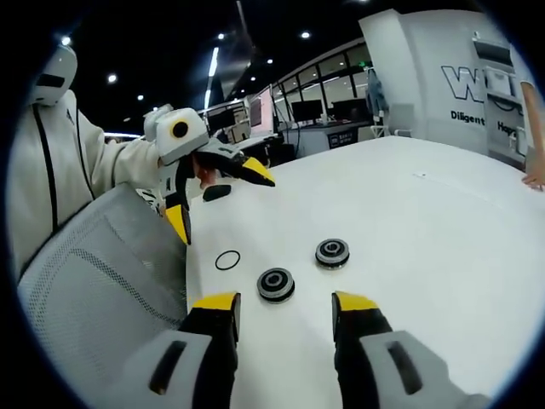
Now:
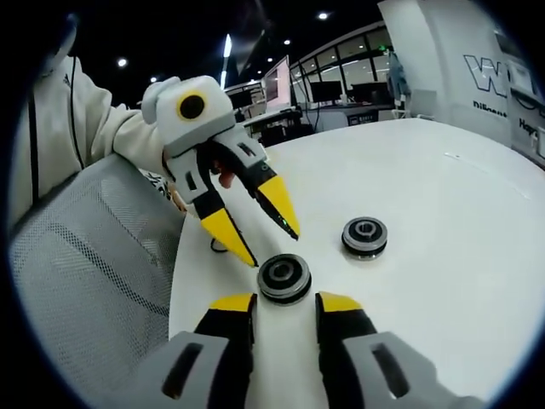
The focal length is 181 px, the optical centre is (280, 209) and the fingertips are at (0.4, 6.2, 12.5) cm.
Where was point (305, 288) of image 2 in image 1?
[290, 290]
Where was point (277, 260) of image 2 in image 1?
[270, 272]
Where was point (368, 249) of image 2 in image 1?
[334, 261]
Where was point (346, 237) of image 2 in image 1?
[318, 254]
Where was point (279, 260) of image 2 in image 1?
[272, 272]
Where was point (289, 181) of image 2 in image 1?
[272, 206]
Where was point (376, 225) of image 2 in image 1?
[340, 244]
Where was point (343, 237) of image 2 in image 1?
[316, 254]
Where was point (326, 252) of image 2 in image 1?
[304, 265]
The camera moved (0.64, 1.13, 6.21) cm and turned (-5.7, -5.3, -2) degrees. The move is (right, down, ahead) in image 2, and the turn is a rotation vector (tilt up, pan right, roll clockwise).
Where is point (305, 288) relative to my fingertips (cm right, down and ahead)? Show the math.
Same point in image 1: (290, 290)
Lens distortion: too large to triangulate
Estimated depth ≈ 12.2 cm
Right of the camera ≈ 1.8 cm
Down from the camera ≈ 5.8 cm
From the fingertips = (right, down, depth) - fingertips = (1.8, 5.8, 12.2) - (0.4, 6.2, 12.5) = (1.4, -0.4, -0.3) cm
Between the fingers? yes
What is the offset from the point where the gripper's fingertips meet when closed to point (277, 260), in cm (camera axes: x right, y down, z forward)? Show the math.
Same point in image 1: (270, 272)
Lens distortion: small
Without the rotation = (270, 272) rotated by (5.7, 5.3, 2) degrees = (285, 252)
Parallax in x = 285 - 277 = 8 px, too small to triangulate
Estimated depth ≈ 14.3 cm
Right of the camera ≈ -0.3 cm
Down from the camera ≈ 4.2 cm
From the fingertips = (right, down, depth) - fingertips = (-0.3, 4.2, 14.3) - (0.4, 6.2, 12.5) = (-0.7, -2.0, 1.8) cm
Between the fingers? no
